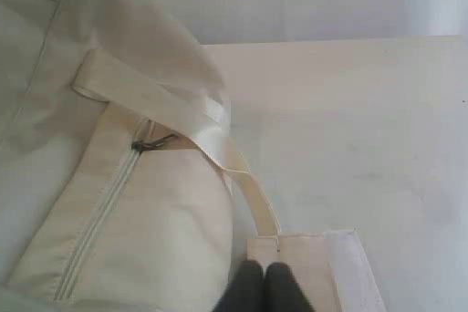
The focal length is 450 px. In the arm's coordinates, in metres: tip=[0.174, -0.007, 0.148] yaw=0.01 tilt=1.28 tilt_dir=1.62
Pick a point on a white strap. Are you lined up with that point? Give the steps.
White strap: at (104, 78)
Where the gripper would land if lowered vertically: below the picture
Offset right in the picture ≈ -0.128 m
Offset up in the picture ≈ 0.245 m
Picture right, in the arm's axes = (cos(yaw), sin(yaw)) = (cos(0.01), sin(0.01)) = (1.000, 0.010)
Picture up, in the arm's axes = (-sin(yaw), cos(yaw)) = (-0.010, 1.000)
Move = offset right · picture right + offset up · picture up = -0.128 · (1.000, 0.010) + 0.245 · (-0.010, 1.000) = (-0.130, 0.244) m
Target = tip + move = (0.174, -0.007) + (-0.130, 0.244) = (0.044, 0.237) m
Distance to move = √((-0.130)² + 0.244²) = 0.276 m
Lined up (within 0.02 m)? 0.276 ≥ 0.02, so no
